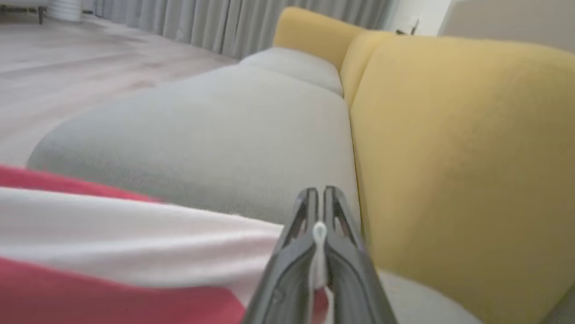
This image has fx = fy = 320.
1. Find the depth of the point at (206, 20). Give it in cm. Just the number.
342.1
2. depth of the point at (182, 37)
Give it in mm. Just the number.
3516
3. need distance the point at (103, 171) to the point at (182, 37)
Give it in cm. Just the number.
337.6
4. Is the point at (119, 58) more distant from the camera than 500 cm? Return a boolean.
false
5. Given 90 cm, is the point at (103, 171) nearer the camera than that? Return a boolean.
true
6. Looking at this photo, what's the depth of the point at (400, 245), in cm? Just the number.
49.7
